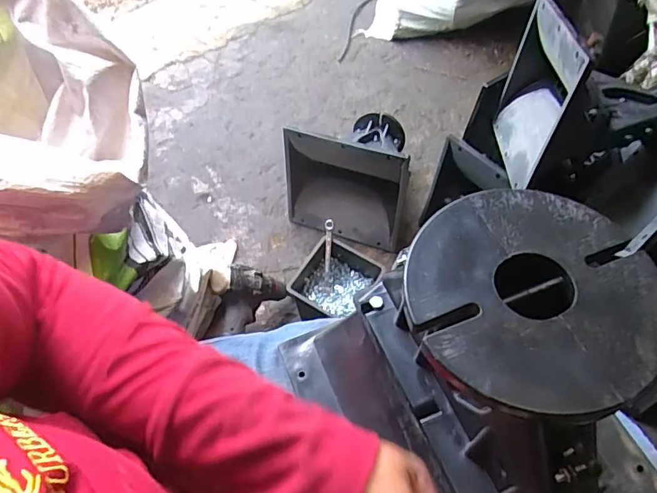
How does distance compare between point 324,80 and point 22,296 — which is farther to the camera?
point 324,80

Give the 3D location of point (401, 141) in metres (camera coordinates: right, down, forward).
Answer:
(0.161, -0.233, 1.093)

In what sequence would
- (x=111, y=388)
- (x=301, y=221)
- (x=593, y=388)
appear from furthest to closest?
(x=301, y=221)
(x=111, y=388)
(x=593, y=388)

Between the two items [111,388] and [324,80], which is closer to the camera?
[111,388]

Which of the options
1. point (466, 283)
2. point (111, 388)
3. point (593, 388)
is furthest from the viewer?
point (111, 388)

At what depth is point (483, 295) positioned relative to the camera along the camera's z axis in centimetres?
22.8

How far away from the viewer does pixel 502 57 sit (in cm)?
133.1

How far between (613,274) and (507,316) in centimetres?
5.8

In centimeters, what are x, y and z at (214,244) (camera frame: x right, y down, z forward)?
(-23.8, -0.5, 102.7)

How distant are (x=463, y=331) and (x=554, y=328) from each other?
4.0cm

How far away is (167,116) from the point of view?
1265 mm

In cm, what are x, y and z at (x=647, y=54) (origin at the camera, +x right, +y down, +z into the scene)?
(68.1, -41.0, 105.4)

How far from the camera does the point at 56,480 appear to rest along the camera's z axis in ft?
0.619

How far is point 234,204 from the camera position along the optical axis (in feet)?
3.589

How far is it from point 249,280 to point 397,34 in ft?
2.915

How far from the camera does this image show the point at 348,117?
1219mm

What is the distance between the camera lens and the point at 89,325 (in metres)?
0.318

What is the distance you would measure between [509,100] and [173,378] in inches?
31.97

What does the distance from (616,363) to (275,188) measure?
0.962 m

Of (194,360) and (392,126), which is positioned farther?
(392,126)

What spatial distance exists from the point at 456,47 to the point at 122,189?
118.3 cm

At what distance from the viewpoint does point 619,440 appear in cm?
38.9

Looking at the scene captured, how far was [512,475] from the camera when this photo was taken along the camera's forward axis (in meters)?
0.286
